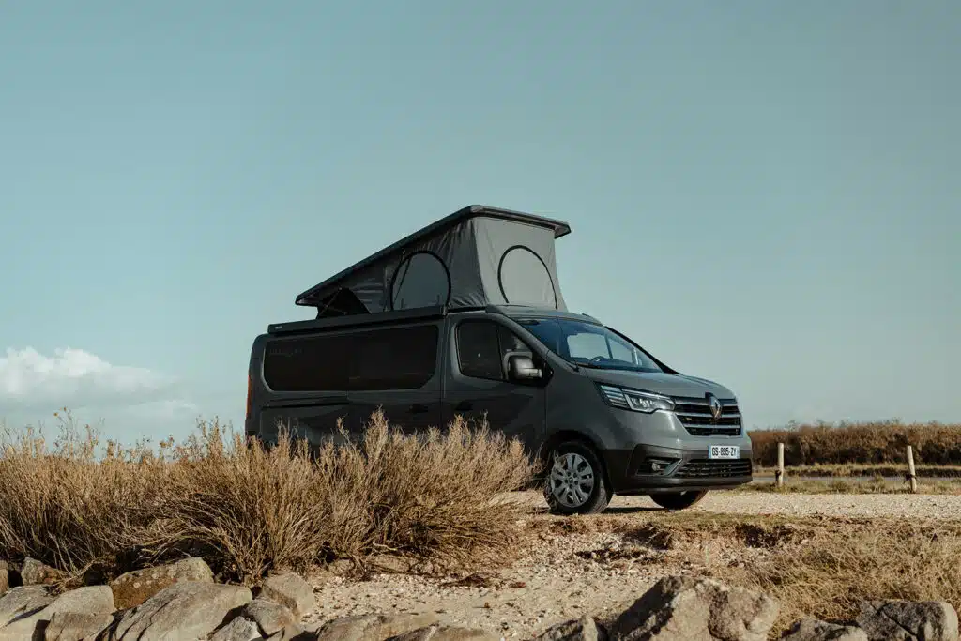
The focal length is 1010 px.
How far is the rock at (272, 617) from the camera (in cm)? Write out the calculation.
Endpoints: (254, 598), (284, 630)
Actual size ≈ 28.7 cm
Apparent size = √((284 - 254)² + (630 - 598)²) = 44 px
Depth = focal length · actual size / apparent size = 1010 · 28.7 / 44 = 658.8 cm
